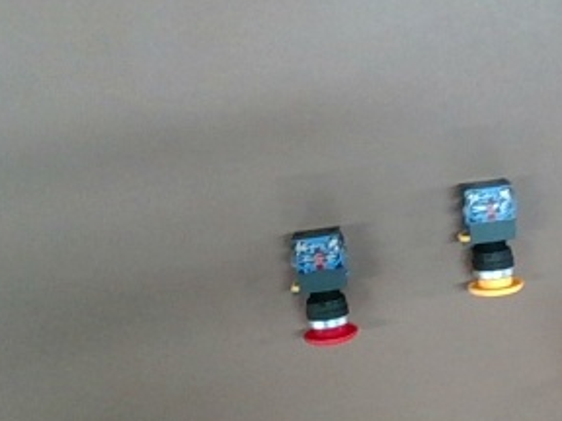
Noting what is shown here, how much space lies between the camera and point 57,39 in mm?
523

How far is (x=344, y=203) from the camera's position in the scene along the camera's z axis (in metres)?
0.527

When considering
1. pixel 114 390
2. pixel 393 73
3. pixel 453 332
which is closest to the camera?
pixel 393 73

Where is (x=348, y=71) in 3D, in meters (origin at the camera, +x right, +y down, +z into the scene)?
(0.046, -0.094, 0.507)

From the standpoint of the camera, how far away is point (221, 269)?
0.547 metres

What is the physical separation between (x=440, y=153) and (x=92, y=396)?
30.5 cm

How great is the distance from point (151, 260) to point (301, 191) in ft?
0.378

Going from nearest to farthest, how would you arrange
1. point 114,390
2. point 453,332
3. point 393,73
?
point 393,73 → point 453,332 → point 114,390

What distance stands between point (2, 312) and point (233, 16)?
0.862 feet

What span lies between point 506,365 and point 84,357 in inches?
11.95

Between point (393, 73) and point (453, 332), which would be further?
point (453, 332)

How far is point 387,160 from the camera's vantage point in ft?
1.696

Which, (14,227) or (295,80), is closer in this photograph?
(295,80)

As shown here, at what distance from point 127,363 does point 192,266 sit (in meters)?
0.087

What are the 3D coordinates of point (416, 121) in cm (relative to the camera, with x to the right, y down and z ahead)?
(9.3, -6.1, 50.9)

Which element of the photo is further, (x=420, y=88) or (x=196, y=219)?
(x=196, y=219)

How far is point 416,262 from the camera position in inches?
20.89

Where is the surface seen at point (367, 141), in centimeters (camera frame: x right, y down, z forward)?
(6.0, -4.8, 51.6)

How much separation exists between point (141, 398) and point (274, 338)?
106 mm

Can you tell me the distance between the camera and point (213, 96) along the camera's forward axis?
0.521 metres

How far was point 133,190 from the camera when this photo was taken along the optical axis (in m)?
0.541

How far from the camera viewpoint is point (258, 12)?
0.505 m

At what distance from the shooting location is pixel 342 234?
523 mm
